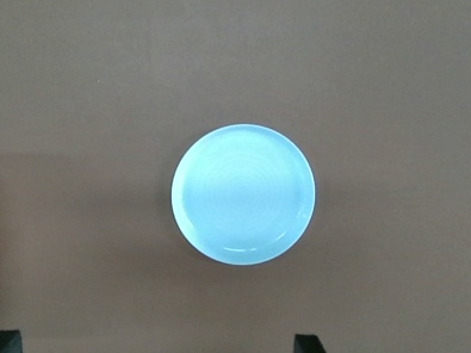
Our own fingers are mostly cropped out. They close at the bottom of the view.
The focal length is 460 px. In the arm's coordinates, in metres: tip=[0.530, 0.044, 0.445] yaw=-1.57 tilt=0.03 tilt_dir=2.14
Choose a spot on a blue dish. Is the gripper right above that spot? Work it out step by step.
Blue dish: pixel (243, 193)
Spot straight below the gripper: (190, 178)
Error right in the picture ≈ 0.070 m
Error up in the picture ≈ -0.022 m
Picture right, in the arm's axes = (cos(yaw), sin(yaw)) = (cos(-1.57), sin(-1.57)) = (0.001, -1.000)
Picture up, in the arm's axes = (-sin(yaw), cos(yaw)) = (1.000, 0.001)
Move = error right × picture right + error up × picture up = 0.070 × (0.001, -1.000) + (-0.022) × (1.000, 0.001) = (-0.022, -0.070) m
New position = tip + move = (0.530, 0.044) + (-0.022, -0.070) = (0.508, -0.026) m
Length of the move = √((-0.022)² + (-0.070)²) = 0.073 m
Lined up (within 0.02 m)? 0.073 ≥ 0.02, so no
